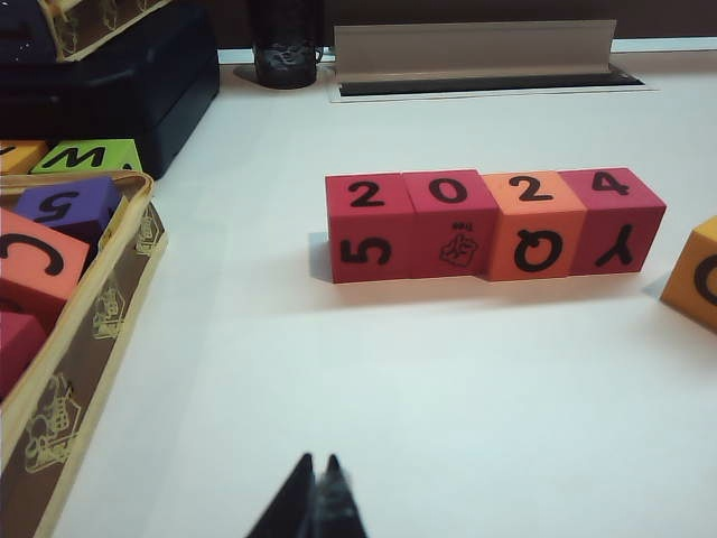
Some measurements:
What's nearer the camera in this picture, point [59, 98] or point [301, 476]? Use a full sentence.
Looking at point [59, 98] and point [301, 476], the camera sits closer to point [301, 476].

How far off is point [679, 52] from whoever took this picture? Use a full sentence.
From the look of it, point [679, 52] is 29.4in from the camera.

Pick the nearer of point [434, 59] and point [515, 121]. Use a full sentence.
Of point [434, 59] and point [515, 121], nearest the camera position is point [515, 121].

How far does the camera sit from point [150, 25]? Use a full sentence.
The depth at point [150, 25] is 18.8in.

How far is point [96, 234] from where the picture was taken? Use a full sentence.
Along the camera's viewing axis, point [96, 234] is 11.4in out.

